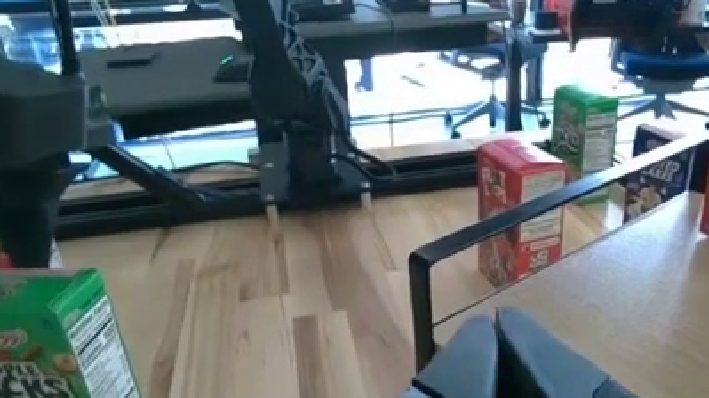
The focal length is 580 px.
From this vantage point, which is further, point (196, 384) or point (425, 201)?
point (425, 201)

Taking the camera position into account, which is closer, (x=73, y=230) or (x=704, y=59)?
(x=73, y=230)

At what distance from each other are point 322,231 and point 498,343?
0.552 meters

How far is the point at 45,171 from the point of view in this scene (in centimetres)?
34.4

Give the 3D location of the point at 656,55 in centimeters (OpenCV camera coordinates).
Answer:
(177.9, -85.1, 323.1)

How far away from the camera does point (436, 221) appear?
637 millimetres

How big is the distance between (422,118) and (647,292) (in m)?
3.218

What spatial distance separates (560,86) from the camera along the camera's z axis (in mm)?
652

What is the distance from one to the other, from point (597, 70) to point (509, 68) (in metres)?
1.192

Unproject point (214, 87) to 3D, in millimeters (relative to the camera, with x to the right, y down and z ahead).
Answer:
(-230, -185, 1024)

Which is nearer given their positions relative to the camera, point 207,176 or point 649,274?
point 649,274

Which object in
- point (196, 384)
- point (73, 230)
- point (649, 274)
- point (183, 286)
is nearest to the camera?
point (649, 274)

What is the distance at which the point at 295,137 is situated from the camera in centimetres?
68.0

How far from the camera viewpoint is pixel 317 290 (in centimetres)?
52.7

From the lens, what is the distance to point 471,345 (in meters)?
0.082

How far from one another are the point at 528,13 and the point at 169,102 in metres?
2.260

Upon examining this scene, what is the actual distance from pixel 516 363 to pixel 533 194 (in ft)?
1.224

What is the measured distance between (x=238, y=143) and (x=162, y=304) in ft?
1.541

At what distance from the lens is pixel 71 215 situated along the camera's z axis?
27.34 inches

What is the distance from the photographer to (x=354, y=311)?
491 millimetres

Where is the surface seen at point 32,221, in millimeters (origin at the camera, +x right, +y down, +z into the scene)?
(-179, 13, 353)

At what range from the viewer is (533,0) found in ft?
9.301

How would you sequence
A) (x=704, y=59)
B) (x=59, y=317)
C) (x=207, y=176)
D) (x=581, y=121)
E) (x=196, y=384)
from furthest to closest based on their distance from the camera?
(x=704, y=59), (x=207, y=176), (x=581, y=121), (x=196, y=384), (x=59, y=317)
